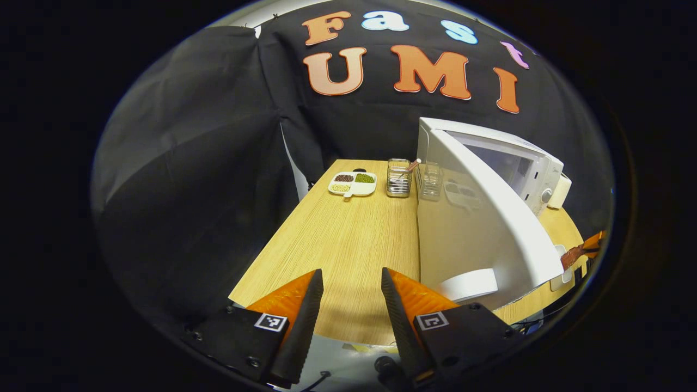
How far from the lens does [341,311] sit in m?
0.230

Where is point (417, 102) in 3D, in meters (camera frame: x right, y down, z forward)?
(0.313, -0.498, 0.634)

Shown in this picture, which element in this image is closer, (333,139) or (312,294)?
(312,294)

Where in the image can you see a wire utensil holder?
[398, 177]

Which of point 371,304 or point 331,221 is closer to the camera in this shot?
point 371,304

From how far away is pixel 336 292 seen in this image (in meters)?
0.265

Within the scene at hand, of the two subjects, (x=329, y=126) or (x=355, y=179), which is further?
(x=329, y=126)

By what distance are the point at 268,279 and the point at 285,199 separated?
77.0cm

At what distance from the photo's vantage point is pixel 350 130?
823 mm

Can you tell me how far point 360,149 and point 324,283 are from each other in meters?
0.771

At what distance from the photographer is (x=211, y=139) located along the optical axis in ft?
1.527

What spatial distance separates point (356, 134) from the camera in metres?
0.832

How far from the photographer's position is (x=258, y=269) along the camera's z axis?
0.992ft

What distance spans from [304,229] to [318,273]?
0.987ft

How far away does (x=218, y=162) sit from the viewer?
53.0 cm

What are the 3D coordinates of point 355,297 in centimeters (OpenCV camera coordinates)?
(1.2, 19.4, 25.6)

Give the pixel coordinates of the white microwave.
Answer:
(523,163)

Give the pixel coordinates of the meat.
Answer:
(572,256)

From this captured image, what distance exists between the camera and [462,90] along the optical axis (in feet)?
1.677

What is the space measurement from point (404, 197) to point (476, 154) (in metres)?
0.270
